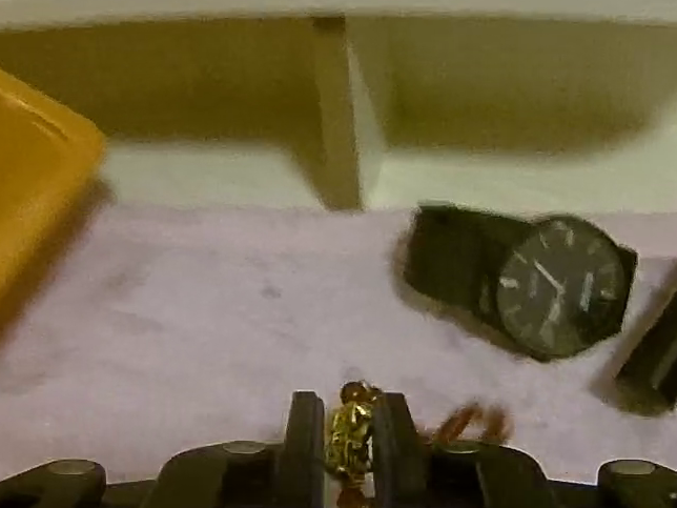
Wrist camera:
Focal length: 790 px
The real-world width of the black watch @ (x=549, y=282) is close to 34 millimeters.
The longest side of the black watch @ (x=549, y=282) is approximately 69 millimeters.
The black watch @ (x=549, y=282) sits 221 millimeters from the camera.
